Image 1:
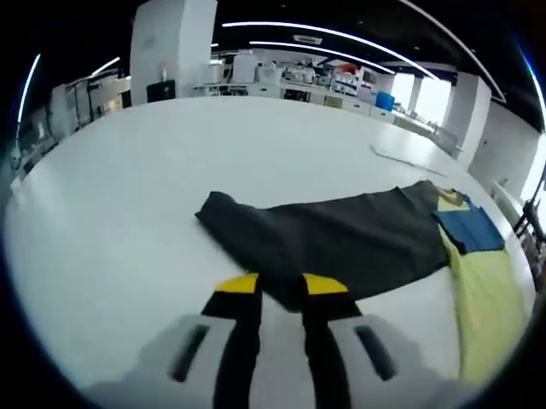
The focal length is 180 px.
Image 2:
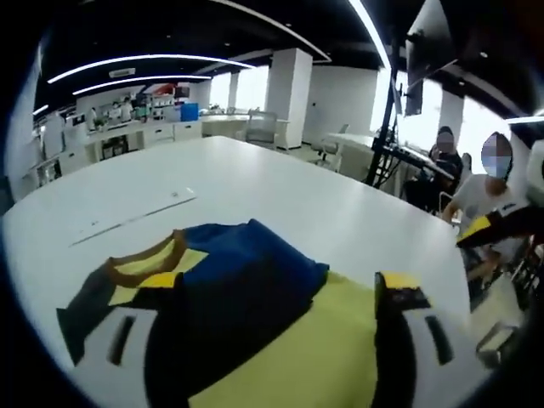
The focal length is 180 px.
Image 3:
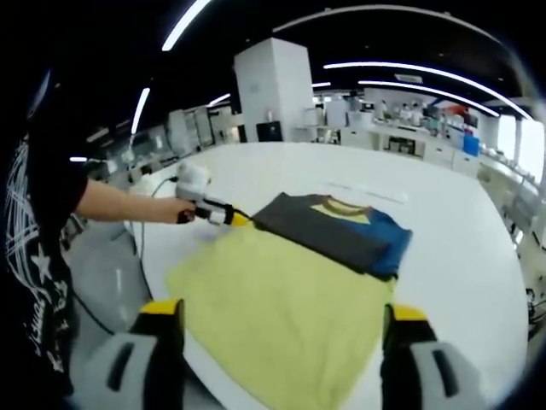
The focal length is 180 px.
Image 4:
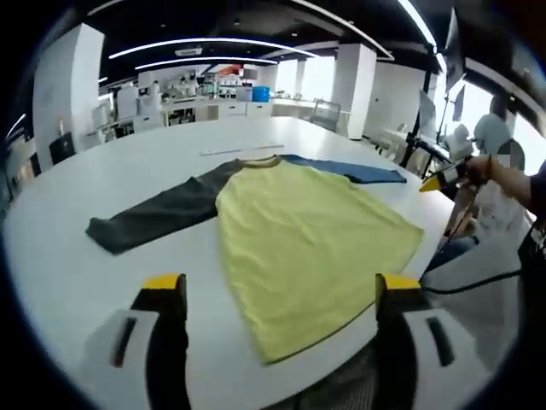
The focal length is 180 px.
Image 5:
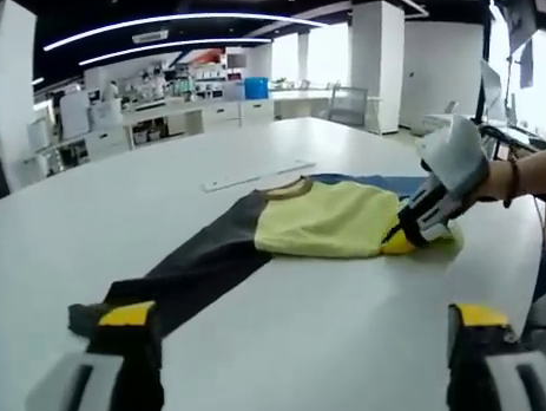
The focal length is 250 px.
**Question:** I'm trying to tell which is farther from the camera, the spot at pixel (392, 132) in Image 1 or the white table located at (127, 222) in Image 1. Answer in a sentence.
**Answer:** Between the spot at pixel (392, 132) in Image 1 and the white table located at (127, 222) in Image 1, the one lying at greater depth is the spot at pixel (392, 132) in Image 1.

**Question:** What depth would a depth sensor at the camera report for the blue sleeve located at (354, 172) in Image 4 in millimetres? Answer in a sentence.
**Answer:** Relative to the camera, the blue sleeve located at (354, 172) in Image 4 sits at a depth of 514 mm.

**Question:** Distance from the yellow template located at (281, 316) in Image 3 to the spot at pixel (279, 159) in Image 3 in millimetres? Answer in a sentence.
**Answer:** Measured point to point, the spot at pixel (279, 159) in Image 3 and the yellow template located at (281, 316) in Image 3 are 799 mm apart.

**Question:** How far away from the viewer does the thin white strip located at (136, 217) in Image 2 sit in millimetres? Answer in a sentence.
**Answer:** The distance between the lens and the thin white strip located at (136, 217) in Image 2 is 252 mm.

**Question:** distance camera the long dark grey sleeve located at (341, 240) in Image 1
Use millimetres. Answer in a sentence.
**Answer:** The image puts the long dark grey sleeve located at (341, 240) in Image 1 at a depth of 158 mm.

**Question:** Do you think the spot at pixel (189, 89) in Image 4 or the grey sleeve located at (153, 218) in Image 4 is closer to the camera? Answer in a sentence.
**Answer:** Between the spot at pixel (189, 89) in Image 4 and the grey sleeve located at (153, 218) in Image 4, the one more in the foreground is the grey sleeve located at (153, 218) in Image 4.

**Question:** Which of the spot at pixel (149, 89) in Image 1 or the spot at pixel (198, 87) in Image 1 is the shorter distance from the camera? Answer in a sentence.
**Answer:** Looking at the spot at pixel (149, 89) in Image 1 and the spot at pixel (198, 87) in Image 1, the camera sits closer to the spot at pixel (149, 89) in Image 1.

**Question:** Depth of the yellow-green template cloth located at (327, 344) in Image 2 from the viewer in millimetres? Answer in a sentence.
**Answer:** From where the picture was taken, the yellow-green template cloth located at (327, 344) in Image 2 is about 126 mm away.

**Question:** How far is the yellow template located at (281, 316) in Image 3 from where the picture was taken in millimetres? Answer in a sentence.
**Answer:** The estimated depth of the yellow template located at (281, 316) in Image 3 from the camera is 219 mm.

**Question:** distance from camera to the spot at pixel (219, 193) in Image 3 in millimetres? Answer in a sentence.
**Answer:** Looking through the camera, the spot at pixel (219, 193) in Image 3 is about 616 mm away.

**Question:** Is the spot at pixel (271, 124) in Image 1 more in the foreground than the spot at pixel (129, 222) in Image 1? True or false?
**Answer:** false

